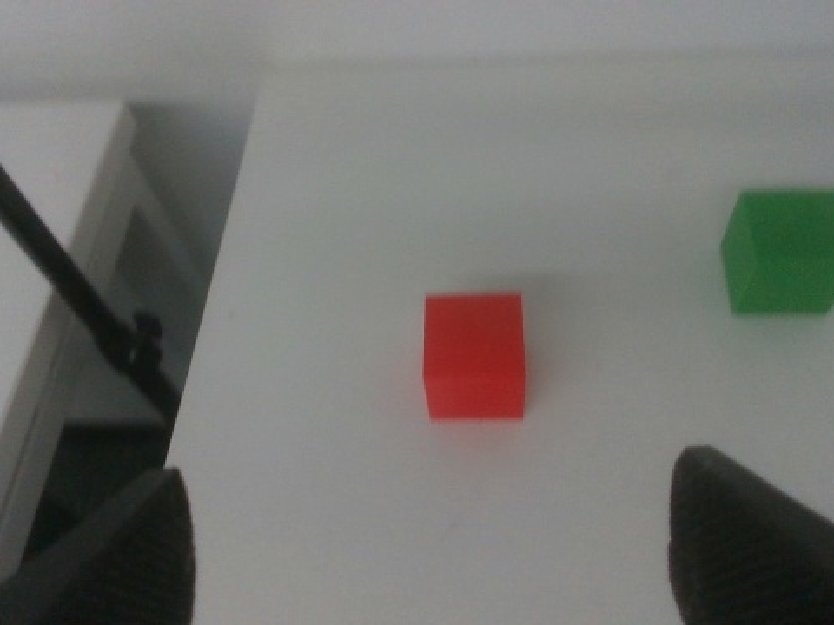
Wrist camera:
**Hauling the green cube near (789, 259) over to the red cube near (473, 374), which side of the green cube near (789, 259) is the leading side, right or left?**
left

**Where should a highlight box go to cover the green cube near (789, 259), right or left?**
right

